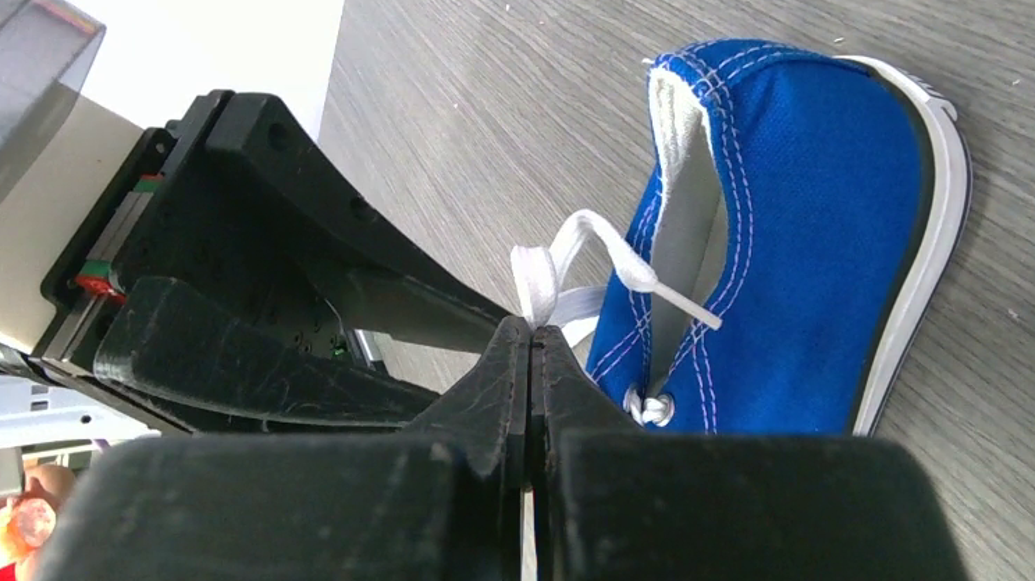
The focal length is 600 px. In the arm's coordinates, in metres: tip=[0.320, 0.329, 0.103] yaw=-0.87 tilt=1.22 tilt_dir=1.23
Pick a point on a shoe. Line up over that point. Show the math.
Shoe: pixel (797, 224)
Going straight down, the gripper lands at: (624, 327)
Gap right in the picture ≈ 0.045 m
Gap up in the picture ≈ 0.026 m
Picture right, in the arm's axes = (cos(yaw), sin(yaw)) = (cos(-0.87), sin(-0.87)) = (0.645, -0.764)
Picture up, in the arm's axes = (-sin(yaw), cos(yaw)) = (0.764, 0.645)
Move = gap right × picture right + gap up × picture up = 0.045 × (0.645, -0.764) + 0.026 × (0.764, 0.645) = (0.049, -0.018) m
Goal = tip + move = (0.320, 0.329) + (0.049, -0.018) = (0.369, 0.311) m
Distance to move = √(0.049² + (-0.018)²) = 0.052 m
Lined up before moving (within 0.02 m)? 0.052 ≥ 0.02, so no
